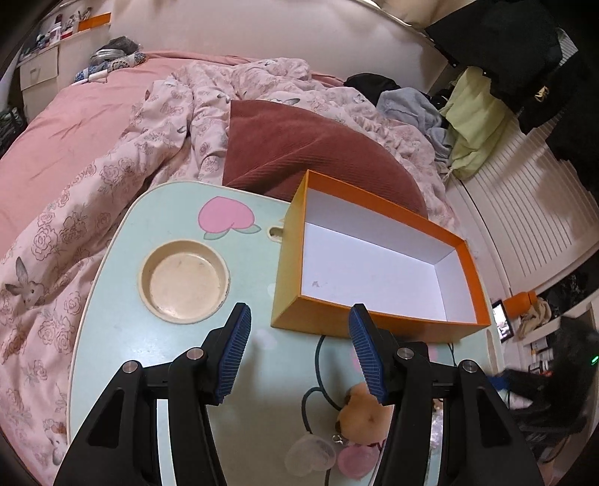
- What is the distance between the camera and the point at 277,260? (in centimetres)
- 22.9 cm.
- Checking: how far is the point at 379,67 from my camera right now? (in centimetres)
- 86.0 cm.
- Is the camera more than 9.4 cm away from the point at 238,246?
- Yes.
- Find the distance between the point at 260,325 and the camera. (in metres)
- 0.186 m.
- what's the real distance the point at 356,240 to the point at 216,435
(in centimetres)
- 25.0 cm.
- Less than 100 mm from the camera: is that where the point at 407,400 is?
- Yes.
